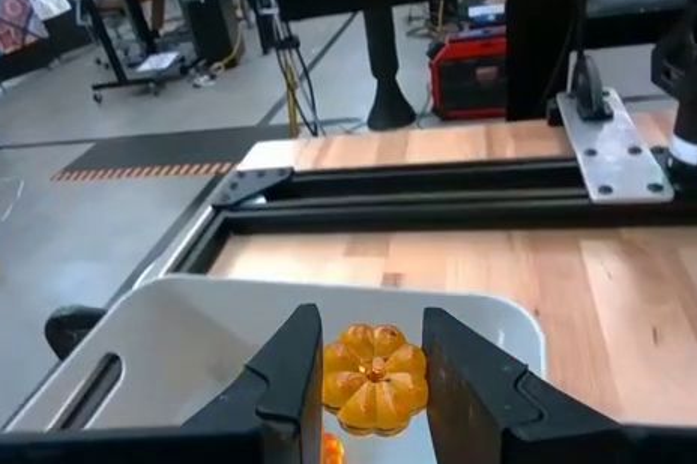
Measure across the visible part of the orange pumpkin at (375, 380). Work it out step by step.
True size ≈ 2.2 cm
Edge pixels: (375, 326), (375, 433)
Apparent size = 433 − 326 = 107 px
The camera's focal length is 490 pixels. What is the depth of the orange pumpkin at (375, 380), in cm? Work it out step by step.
Depth = focal length × true size / apparent size = 490 × 2.2 / 107 = 10.1 cm
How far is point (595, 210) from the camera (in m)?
0.328
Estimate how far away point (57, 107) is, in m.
4.058
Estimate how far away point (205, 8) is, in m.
3.630
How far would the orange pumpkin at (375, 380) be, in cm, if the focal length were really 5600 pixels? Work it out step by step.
Depth = focal length × true size / apparent size = 5600 × 2.2 / 107 = 115.1 cm
